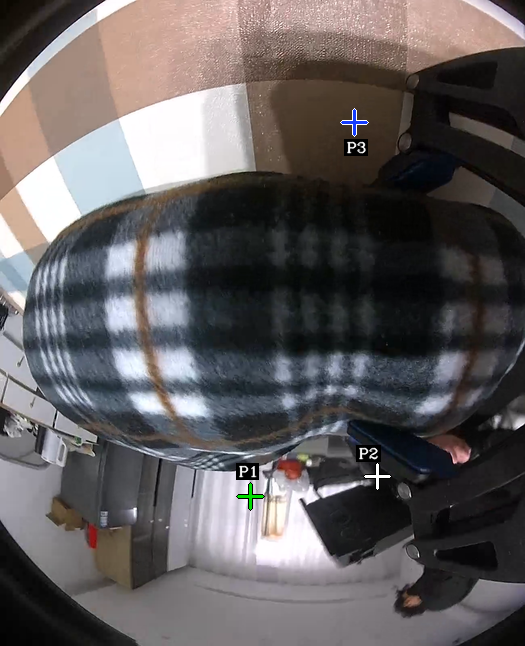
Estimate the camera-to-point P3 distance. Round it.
Roughly 9 centimetres.
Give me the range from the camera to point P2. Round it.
Maybe 22 centimetres.
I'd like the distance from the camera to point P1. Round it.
About 249 centimetres from the camera.
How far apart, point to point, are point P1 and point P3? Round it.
approx 337 centimetres
